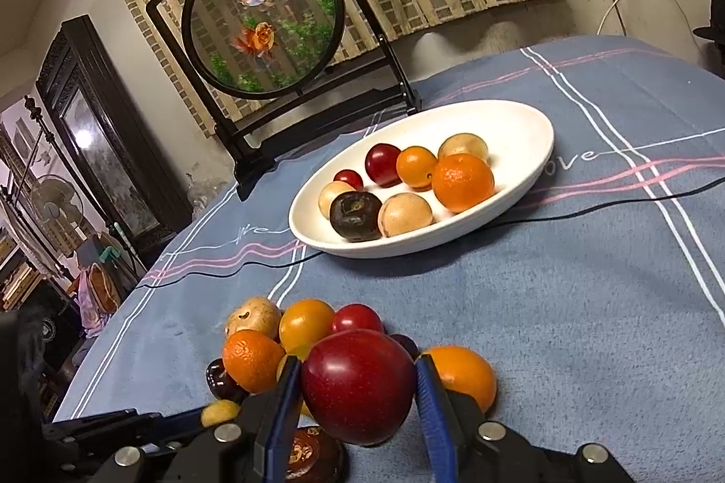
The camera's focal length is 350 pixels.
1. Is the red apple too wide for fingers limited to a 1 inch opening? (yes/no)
Yes
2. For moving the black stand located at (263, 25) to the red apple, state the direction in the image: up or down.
Down
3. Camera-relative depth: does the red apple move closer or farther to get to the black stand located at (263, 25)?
Farther
